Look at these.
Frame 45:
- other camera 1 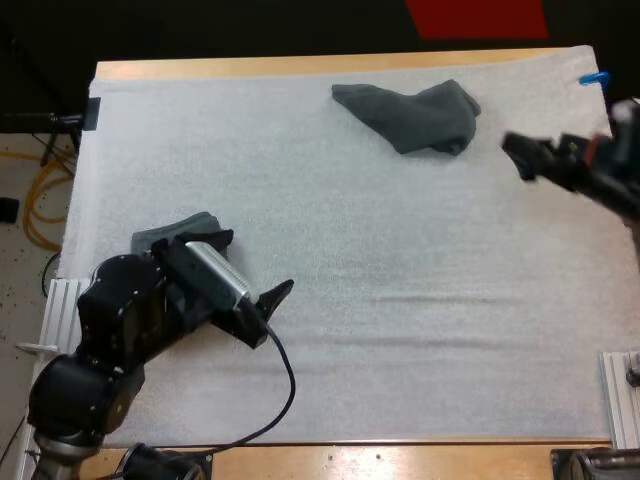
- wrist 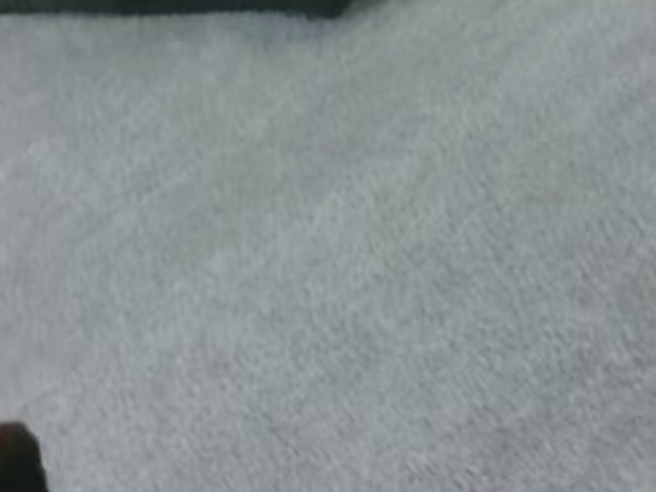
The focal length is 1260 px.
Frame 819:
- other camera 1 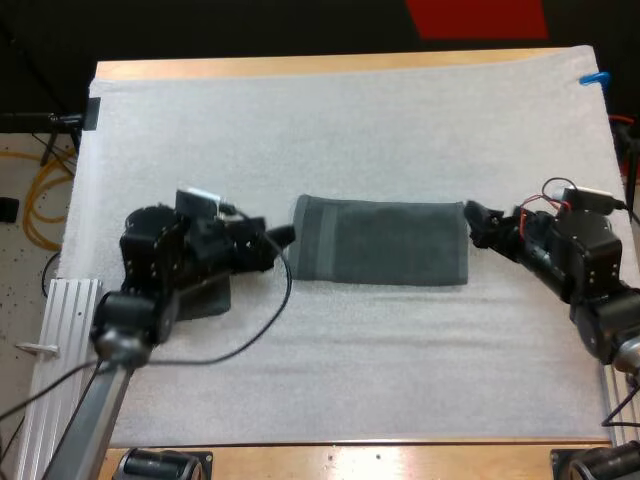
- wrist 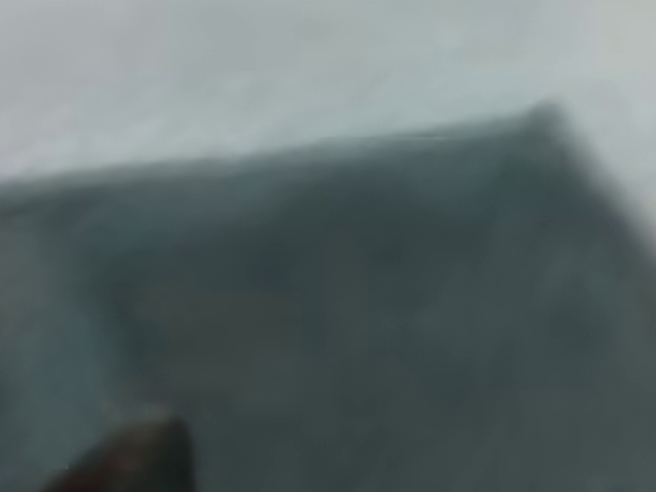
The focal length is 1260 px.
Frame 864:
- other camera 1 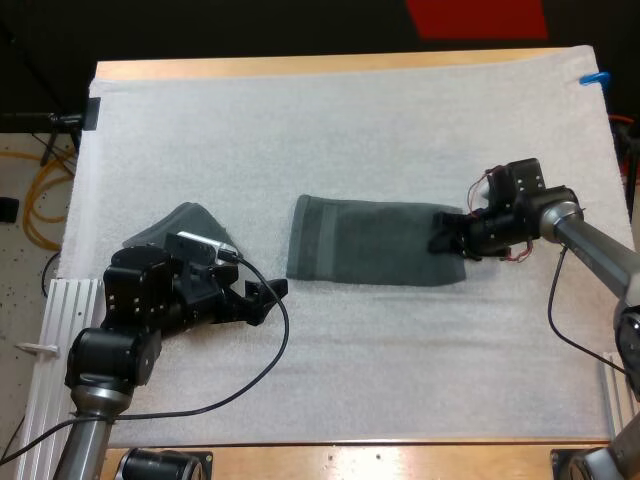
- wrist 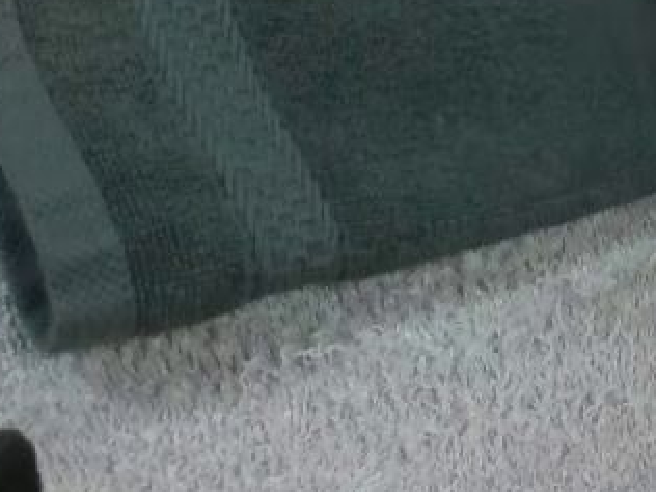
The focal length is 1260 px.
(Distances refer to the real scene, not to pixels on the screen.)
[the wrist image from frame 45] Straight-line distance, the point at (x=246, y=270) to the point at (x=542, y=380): 12.1 centimeters.
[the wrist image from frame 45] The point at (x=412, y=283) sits 47.3 centimeters from the camera.
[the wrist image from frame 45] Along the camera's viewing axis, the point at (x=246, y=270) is 48.5 centimeters out.
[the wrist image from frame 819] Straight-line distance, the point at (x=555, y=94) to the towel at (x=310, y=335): 16.2 centimeters.
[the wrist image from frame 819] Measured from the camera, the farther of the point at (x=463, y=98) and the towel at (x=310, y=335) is the point at (x=463, y=98).
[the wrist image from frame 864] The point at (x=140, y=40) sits 33.0 centimeters from the camera.
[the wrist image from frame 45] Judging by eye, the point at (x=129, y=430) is 45.0 centimeters from the camera.
